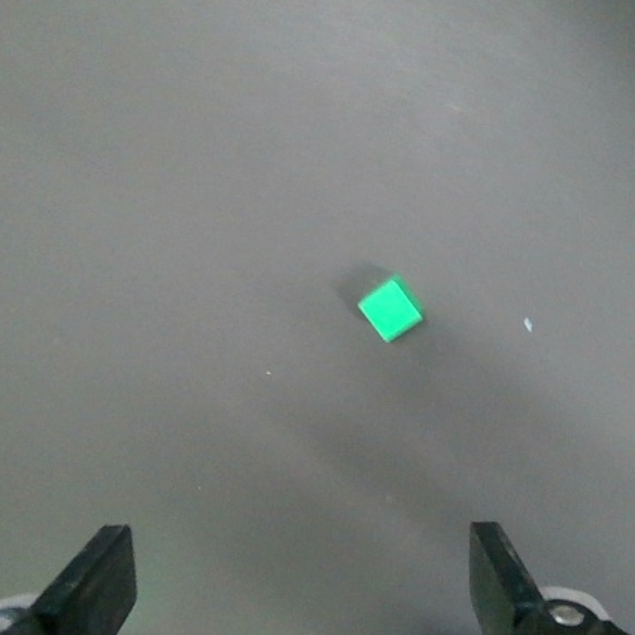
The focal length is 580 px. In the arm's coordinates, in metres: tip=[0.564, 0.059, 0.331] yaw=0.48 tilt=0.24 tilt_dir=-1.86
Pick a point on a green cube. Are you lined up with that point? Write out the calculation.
Green cube: at (392, 310)
Spot straight below the gripper: (391, 320)
Offset right in the image ≈ 0.001 m
Offset up in the image ≈ 0.008 m
Image right, in the arm's axes = (cos(yaw), sin(yaw)) = (cos(0.48), sin(0.48)) = (0.887, 0.462)
Image up, in the arm's axes = (-sin(yaw), cos(yaw)) = (-0.462, 0.887)
Move = offset right × image right + offset up × image up = 0.001 × (0.887, 0.462) + 0.008 × (-0.462, 0.887) = (-0.003, 0.008) m
New position = tip + move = (0.564, 0.059) + (-0.003, 0.008) = (0.561, 0.067) m
Length of the move = √((-0.003)² + 0.008²) = 0.009 m
Lined up (within 0.02 m)? 0.009 < 0.02, so yes
